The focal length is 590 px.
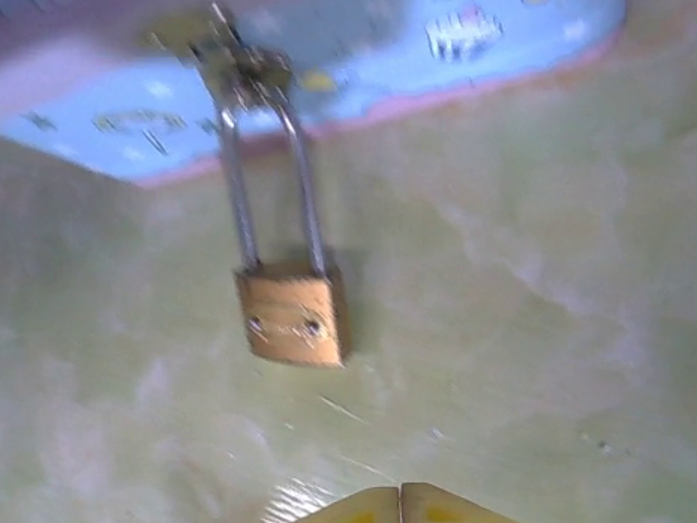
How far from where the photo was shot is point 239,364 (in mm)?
182

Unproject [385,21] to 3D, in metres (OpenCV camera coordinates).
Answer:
(0.008, -0.051, 0.126)

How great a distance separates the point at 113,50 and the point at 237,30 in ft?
0.09

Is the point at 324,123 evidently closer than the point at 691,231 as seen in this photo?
No

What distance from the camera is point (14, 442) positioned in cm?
22.3

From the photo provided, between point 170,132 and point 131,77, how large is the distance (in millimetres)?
32

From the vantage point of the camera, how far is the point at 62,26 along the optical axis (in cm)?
12.4

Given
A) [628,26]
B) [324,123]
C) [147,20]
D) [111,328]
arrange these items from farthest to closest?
[111,328], [324,123], [628,26], [147,20]

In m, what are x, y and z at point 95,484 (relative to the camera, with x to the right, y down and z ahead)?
(-0.086, 0.076, 0.201)

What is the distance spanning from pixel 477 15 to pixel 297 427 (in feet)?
0.39

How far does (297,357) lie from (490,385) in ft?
0.17

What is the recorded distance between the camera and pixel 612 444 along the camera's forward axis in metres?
0.13

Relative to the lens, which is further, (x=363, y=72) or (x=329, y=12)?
(x=363, y=72)

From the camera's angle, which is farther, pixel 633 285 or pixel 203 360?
pixel 203 360

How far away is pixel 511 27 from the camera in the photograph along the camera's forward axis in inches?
5.17

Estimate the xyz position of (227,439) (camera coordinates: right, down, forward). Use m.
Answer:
(-0.037, 0.055, 0.179)

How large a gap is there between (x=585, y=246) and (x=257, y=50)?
0.294 feet

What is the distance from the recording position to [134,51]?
129mm

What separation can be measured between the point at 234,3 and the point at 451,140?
7.0 centimetres

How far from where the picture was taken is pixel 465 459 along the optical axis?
145mm

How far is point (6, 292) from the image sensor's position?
0.785ft

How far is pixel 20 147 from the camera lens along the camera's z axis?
25.0cm

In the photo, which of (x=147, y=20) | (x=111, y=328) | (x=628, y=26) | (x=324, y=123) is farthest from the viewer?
(x=111, y=328)
